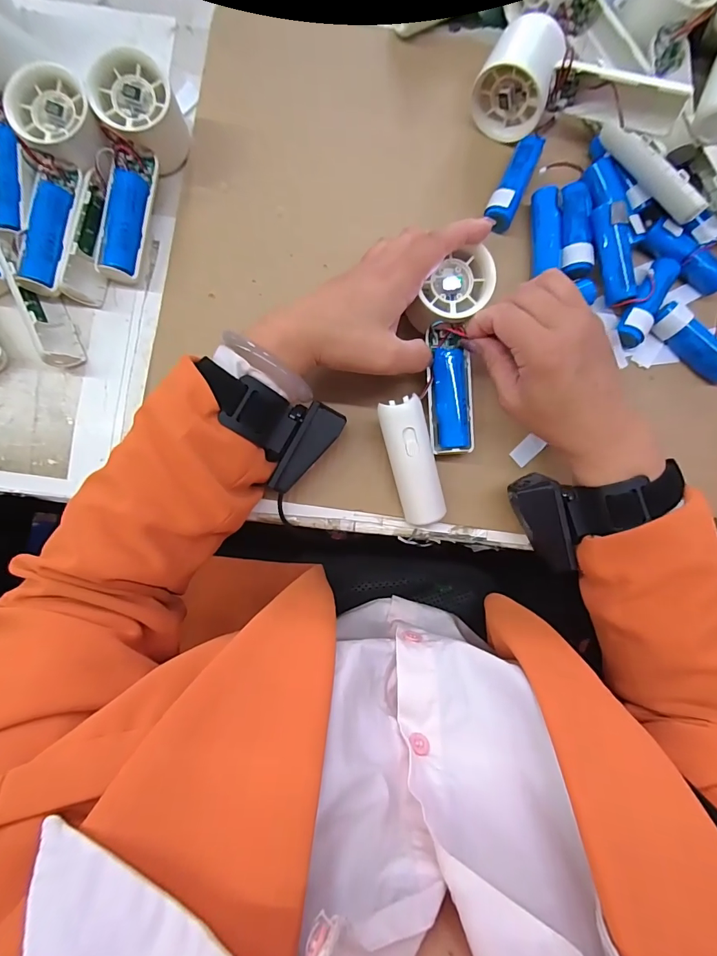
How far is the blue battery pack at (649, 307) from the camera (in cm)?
33.4
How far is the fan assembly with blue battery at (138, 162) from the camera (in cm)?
32.6
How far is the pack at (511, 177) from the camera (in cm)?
34.1
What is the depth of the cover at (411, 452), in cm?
30.8
